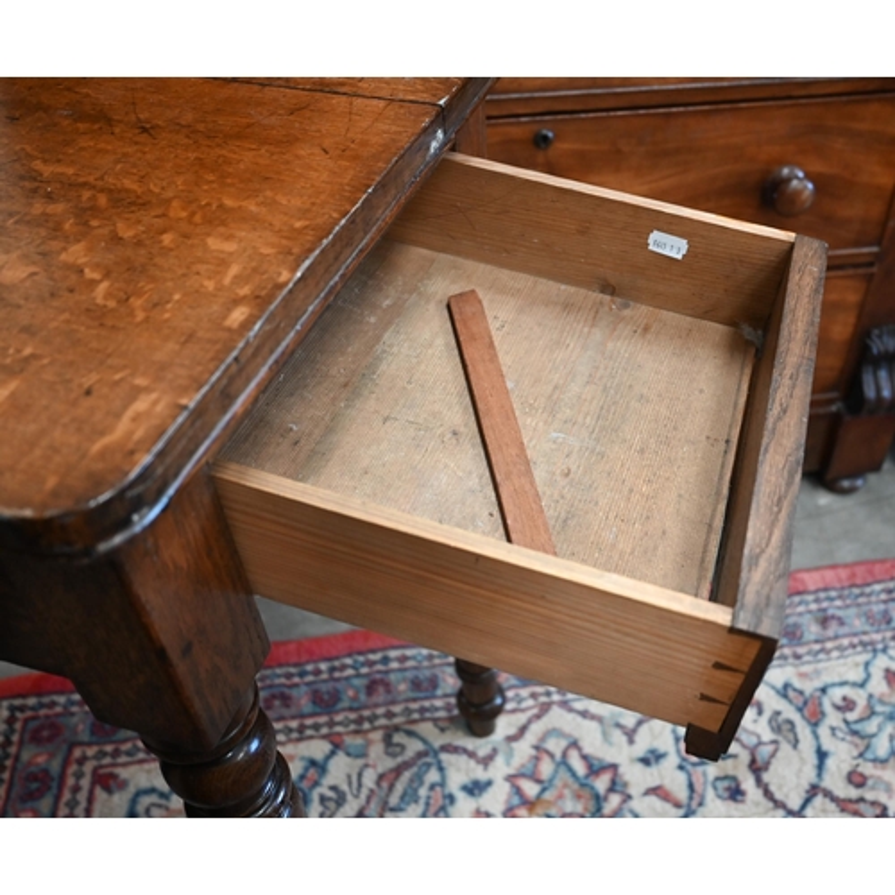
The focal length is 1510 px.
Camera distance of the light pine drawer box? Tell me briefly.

It's roughly 37.7 inches from the lens.

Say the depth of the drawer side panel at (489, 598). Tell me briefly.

Its depth is about 32.5 inches.

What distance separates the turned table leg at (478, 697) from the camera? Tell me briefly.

The turned table leg at (478, 697) sits about 50.0 inches away.

